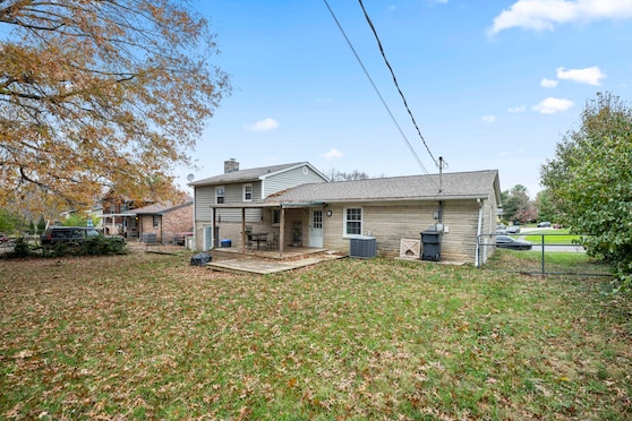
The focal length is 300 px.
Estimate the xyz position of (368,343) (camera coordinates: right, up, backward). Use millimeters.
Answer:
(836, -2113, -4621)

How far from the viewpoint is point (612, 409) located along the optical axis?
3.03 m

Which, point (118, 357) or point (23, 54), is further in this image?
point (23, 54)

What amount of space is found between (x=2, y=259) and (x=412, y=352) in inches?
740

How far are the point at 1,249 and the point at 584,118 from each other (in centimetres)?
3431

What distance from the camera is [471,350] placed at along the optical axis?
14.1ft

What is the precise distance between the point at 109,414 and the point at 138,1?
35.5 ft

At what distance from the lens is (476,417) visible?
2977mm

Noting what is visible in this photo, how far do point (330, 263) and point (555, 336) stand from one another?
7832 mm

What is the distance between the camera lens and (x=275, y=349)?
15.0 ft

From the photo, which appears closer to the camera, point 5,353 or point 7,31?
point 5,353

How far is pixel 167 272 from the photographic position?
10.8 meters

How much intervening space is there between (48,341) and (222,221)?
1347 cm

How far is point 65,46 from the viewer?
8.41 meters

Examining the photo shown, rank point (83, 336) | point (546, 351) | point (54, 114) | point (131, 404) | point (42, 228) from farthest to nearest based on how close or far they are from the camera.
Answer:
point (42, 228)
point (54, 114)
point (83, 336)
point (546, 351)
point (131, 404)

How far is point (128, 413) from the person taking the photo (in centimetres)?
319

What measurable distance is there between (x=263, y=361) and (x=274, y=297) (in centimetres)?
309

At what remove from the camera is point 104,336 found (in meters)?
5.12

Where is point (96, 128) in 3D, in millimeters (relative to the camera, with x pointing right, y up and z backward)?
(-6858, 2548, -9457)

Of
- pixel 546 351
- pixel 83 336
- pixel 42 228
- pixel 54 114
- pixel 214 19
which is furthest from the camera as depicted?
pixel 42 228

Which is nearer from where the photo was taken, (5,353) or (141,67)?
(5,353)

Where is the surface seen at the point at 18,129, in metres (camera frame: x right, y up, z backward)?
(-7.94, 2.14, -8.08)

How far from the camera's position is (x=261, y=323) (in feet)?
18.5
